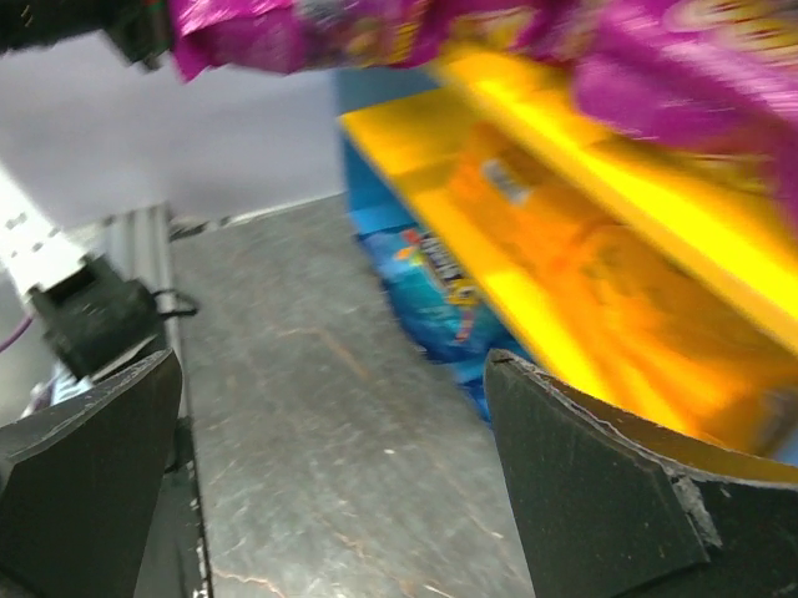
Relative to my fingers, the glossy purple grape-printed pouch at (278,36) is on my left.
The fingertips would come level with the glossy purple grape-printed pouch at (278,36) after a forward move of 20 cm.
